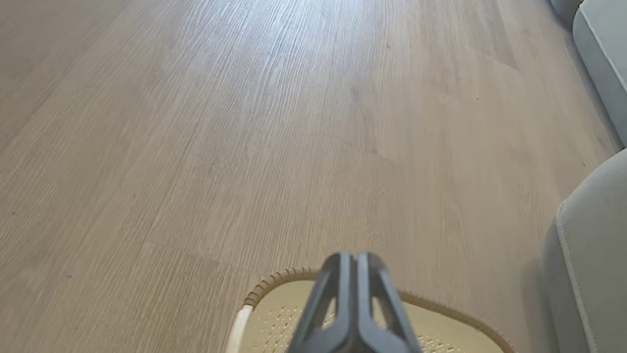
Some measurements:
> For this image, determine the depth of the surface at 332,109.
0.895 meters
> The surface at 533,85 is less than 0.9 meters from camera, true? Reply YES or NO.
NO
